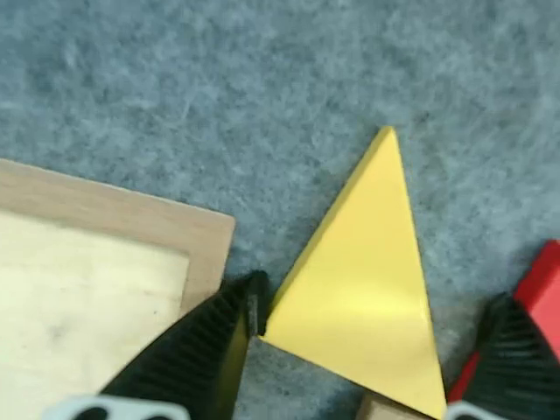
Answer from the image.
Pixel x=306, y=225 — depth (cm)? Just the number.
11.0
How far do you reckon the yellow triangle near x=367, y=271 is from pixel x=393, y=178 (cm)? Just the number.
2.6
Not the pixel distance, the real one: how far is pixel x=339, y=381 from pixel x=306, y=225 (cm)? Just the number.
5.9
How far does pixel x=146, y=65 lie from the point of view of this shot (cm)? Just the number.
9.5
